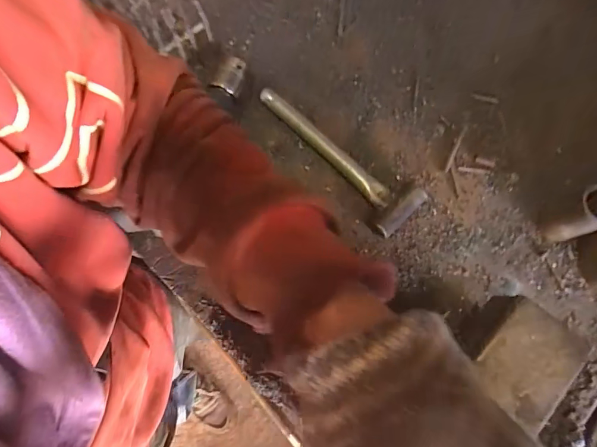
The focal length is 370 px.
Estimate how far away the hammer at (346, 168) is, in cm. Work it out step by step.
Edges: (265, 88), (402, 225)
Actual size parallel to the image plane ≈ 24.4 cm
Size in pixels = √((402 - 265)² + (225 - 88)²) = 194 px
Depth = focal length × actual size / size in pixels = 370 × 24.4 / 194 = 46.5 cm
